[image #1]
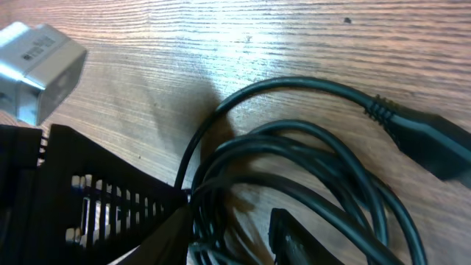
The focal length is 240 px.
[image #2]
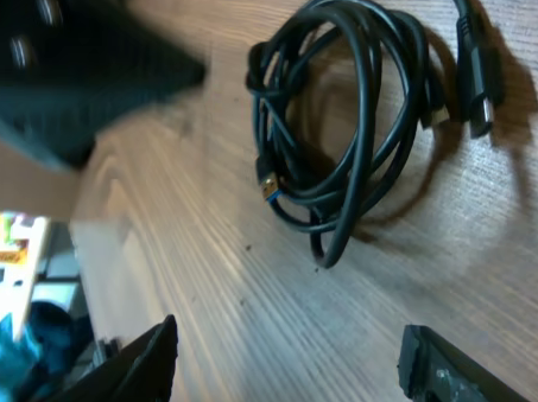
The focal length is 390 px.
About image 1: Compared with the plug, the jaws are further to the left in the image.
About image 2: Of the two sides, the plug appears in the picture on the right.
